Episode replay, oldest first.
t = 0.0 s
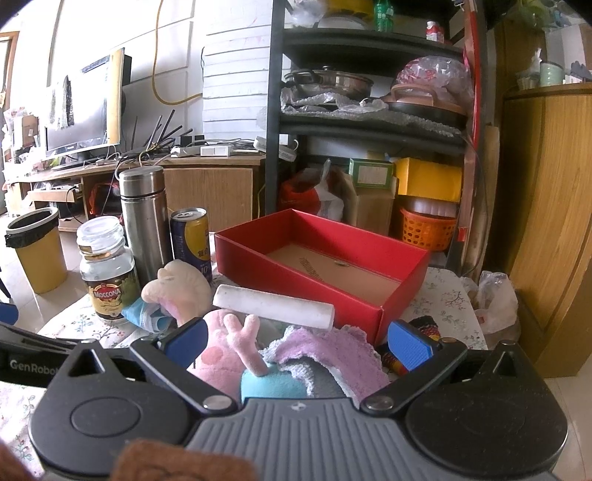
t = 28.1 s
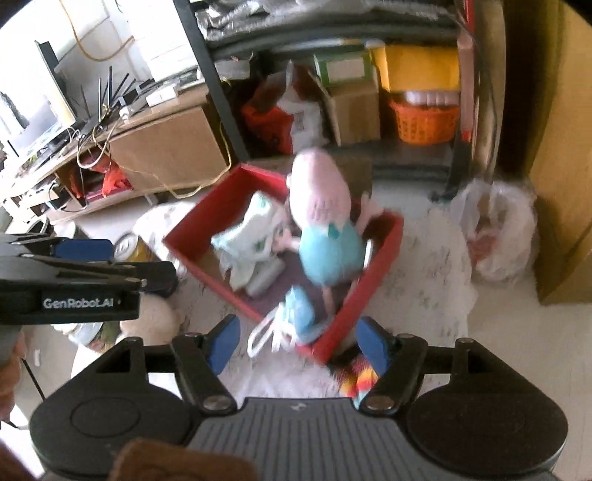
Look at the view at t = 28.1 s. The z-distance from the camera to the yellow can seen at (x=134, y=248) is 12.2 in.
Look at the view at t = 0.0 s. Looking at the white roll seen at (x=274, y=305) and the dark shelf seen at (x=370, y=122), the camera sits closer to the white roll.
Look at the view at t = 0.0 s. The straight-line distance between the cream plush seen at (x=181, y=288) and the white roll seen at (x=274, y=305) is 5.0 in.
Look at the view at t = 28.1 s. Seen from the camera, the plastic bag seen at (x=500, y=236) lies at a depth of 16.5 in.
